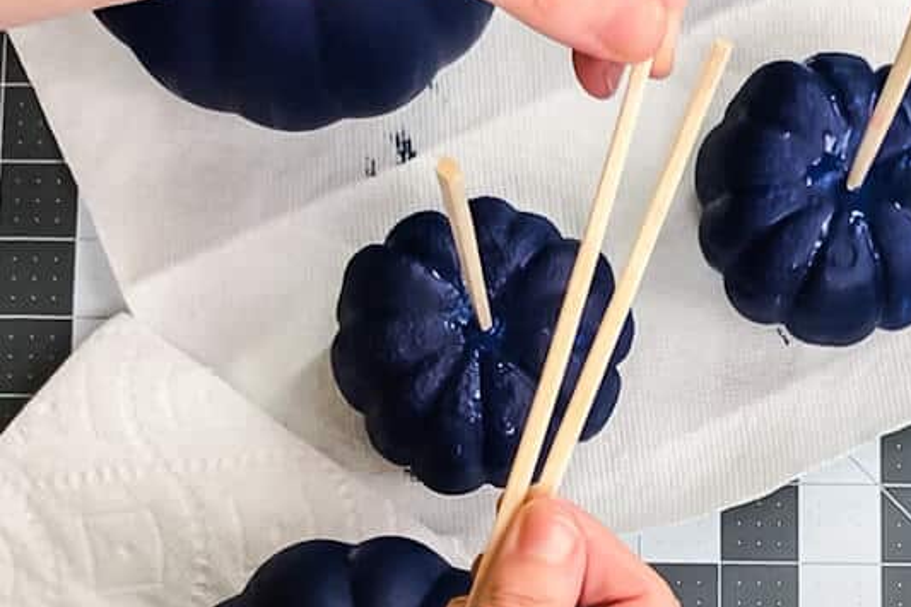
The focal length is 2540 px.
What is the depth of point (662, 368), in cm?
79.7
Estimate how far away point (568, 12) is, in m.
0.632
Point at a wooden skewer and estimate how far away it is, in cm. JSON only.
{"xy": [614, 308], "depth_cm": 65.4}
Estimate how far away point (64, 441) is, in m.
0.783
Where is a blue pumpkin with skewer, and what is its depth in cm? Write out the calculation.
Position in the image: (446, 349)
Edge pixels: (380, 455), (556, 228)
Size in pixels = √((556 - 380)² + (455 - 228)²) = 287 px
True size ≈ 8.5 cm
Distance from the camera = focal length · true size / size in pixels = 2540 · 8.5 / 287 = 75.2 cm
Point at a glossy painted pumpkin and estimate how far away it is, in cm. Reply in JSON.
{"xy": [267, 11], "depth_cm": 73.6}
